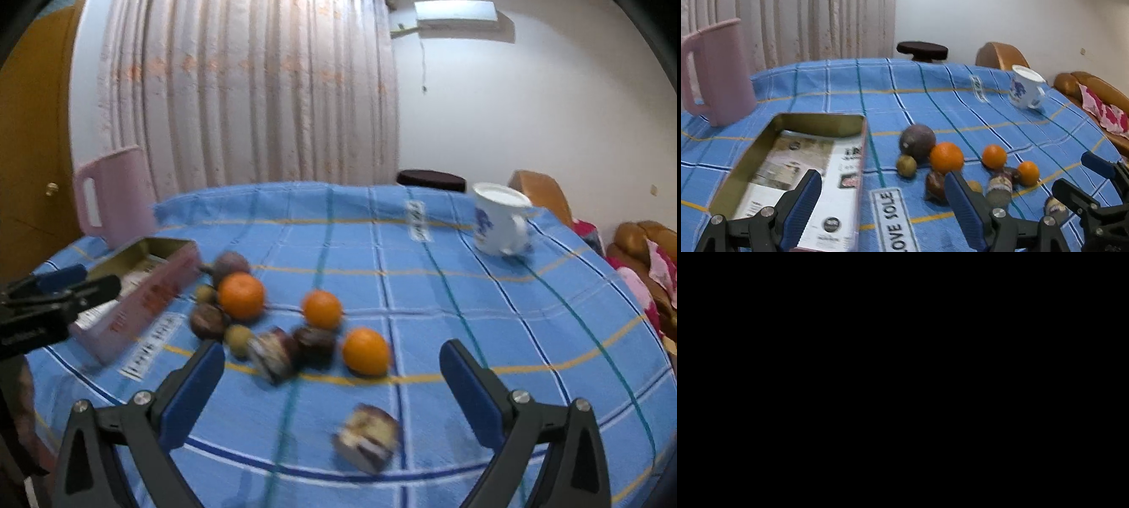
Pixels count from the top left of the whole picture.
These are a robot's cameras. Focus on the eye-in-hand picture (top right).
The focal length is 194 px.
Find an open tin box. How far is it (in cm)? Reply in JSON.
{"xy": [816, 124], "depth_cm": 28.7}
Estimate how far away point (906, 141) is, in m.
0.242
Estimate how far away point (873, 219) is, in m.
0.184
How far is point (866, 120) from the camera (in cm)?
26.0
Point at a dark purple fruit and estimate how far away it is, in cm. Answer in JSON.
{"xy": [918, 139], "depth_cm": 24.1}
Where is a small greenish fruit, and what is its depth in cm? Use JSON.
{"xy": [906, 165], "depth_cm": 22.9}
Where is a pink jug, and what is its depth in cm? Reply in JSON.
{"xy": [717, 74], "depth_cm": 27.2}
